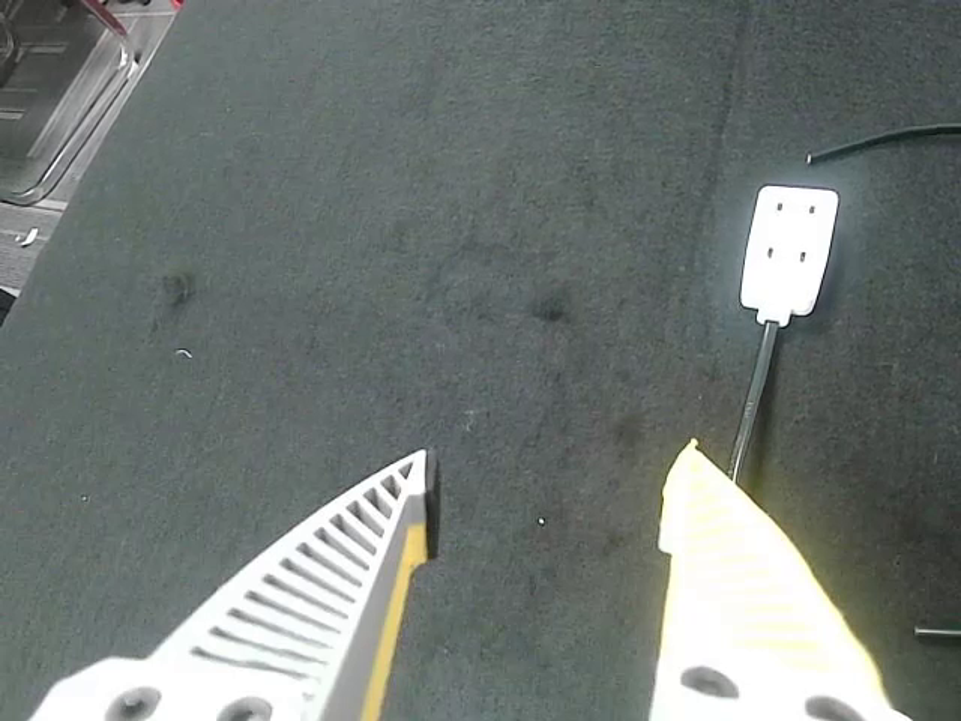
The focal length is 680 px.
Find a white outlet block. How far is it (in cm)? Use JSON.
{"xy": [792, 226], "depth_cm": 27.2}
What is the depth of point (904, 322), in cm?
26.5
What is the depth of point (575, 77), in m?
0.357
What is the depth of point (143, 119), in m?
0.448
